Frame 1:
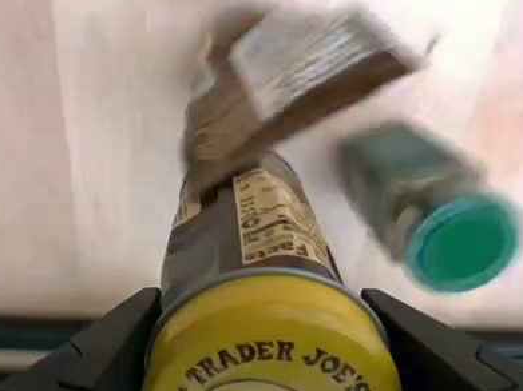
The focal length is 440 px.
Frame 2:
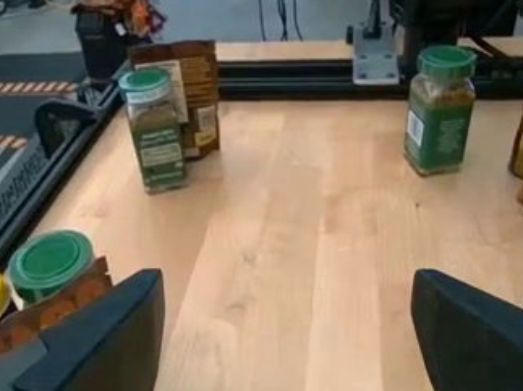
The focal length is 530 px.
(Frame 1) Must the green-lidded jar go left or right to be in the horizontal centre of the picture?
left
